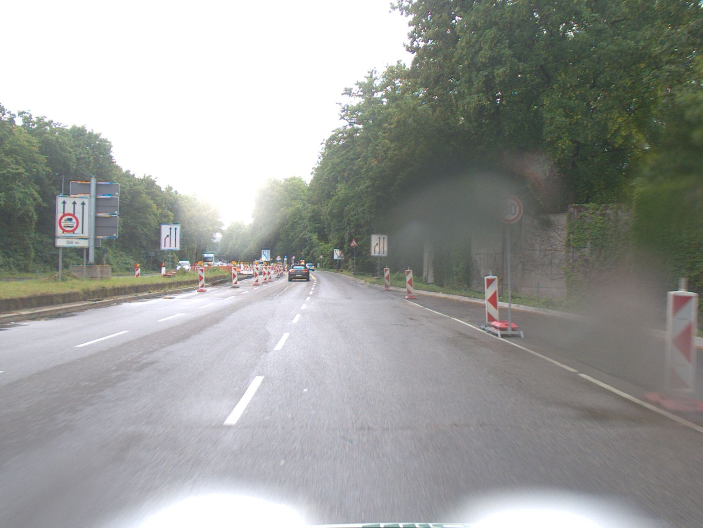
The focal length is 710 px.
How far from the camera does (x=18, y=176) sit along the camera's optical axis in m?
56.0

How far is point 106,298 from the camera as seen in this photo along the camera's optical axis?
27484mm

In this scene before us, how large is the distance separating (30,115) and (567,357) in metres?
72.8

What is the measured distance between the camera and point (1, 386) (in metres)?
8.88

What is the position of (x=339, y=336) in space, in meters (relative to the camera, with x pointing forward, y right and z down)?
(15.35, -0.25, 1.49)

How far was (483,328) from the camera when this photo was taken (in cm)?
1731

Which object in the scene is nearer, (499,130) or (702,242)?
(702,242)

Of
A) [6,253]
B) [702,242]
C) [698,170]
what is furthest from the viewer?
[6,253]

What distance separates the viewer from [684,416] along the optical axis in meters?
7.40

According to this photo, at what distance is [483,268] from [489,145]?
20.5 ft

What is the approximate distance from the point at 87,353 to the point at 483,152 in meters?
31.6

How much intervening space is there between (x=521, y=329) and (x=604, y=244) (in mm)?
9938

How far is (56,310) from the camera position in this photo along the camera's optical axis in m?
21.4

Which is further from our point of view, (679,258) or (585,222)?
(585,222)

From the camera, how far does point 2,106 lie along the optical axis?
5954 cm

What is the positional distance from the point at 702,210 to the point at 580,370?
40.1 feet

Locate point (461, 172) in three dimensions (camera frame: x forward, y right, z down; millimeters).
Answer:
(35883, 5615, -4417)

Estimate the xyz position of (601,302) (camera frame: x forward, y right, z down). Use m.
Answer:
(25.55, 9.13, 1.33)

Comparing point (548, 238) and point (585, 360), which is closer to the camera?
point (585, 360)

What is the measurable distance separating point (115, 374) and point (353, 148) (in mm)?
60276

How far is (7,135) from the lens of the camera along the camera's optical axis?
58.7m

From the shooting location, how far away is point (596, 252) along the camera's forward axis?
2573 centimetres

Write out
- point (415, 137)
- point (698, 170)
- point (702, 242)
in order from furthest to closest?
point (415, 137) > point (698, 170) > point (702, 242)
